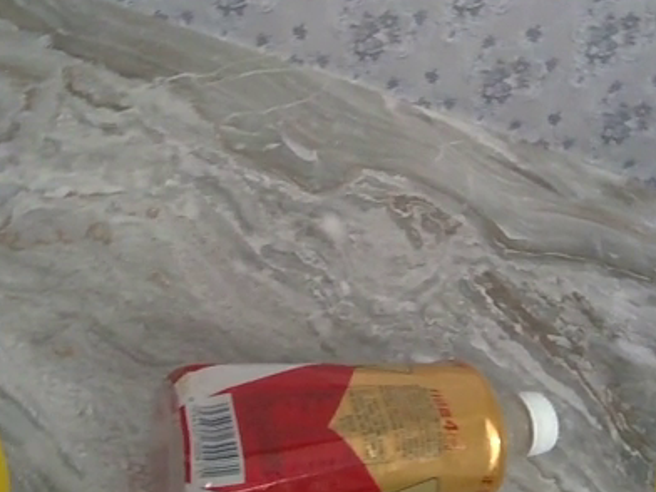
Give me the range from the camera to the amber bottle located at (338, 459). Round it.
Around 25 cm.
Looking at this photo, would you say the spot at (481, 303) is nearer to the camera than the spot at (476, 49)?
yes
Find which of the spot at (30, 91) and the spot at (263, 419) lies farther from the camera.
the spot at (30, 91)
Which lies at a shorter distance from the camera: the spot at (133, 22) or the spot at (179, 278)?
the spot at (179, 278)
